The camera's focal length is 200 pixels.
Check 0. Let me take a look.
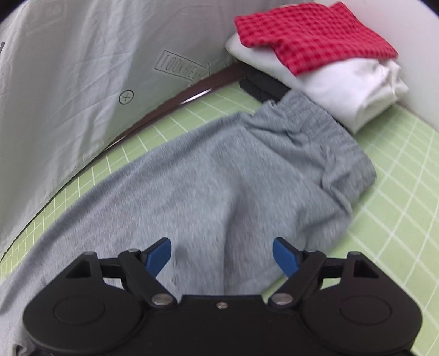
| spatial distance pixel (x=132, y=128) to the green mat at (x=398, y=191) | 18.0 inches |
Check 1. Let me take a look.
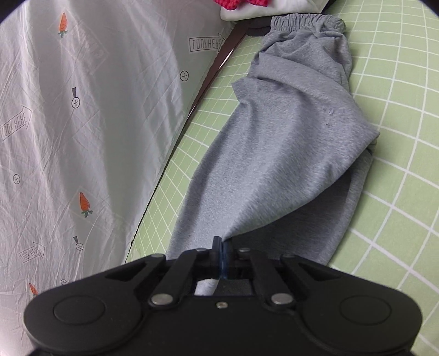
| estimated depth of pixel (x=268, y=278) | 2.7 inches |
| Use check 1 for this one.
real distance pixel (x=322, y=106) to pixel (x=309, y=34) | 8.0 inches |
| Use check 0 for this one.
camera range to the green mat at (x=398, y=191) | 7.5 inches |
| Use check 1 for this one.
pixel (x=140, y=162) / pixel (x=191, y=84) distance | 9.8 inches |
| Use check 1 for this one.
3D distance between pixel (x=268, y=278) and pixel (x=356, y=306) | 1.3 inches |
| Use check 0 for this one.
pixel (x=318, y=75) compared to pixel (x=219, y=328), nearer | pixel (x=219, y=328) |
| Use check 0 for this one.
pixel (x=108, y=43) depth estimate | 8.8 inches |
